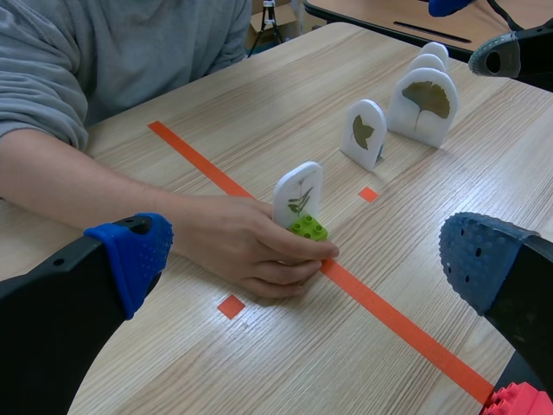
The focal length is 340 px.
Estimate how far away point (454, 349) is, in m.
0.297
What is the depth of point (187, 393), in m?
0.278
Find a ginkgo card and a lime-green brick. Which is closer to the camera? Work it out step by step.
Ginkgo card: at (365, 123), depth: about 41.8 cm
Lime-green brick: at (308, 228), depth: about 36.3 cm
Compare the depths: 36.3 < 41.8
Answer: lime-green brick
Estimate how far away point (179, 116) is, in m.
0.543
